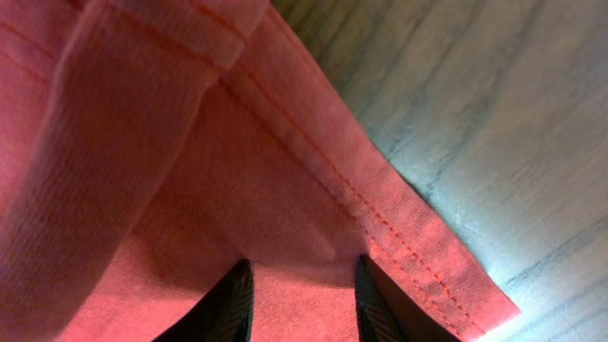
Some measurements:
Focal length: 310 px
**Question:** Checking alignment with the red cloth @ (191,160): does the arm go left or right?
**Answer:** left

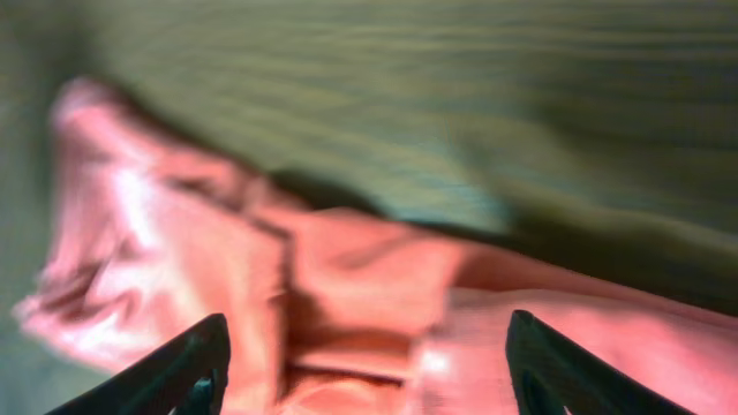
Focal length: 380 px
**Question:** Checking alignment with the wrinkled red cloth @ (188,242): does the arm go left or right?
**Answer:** left

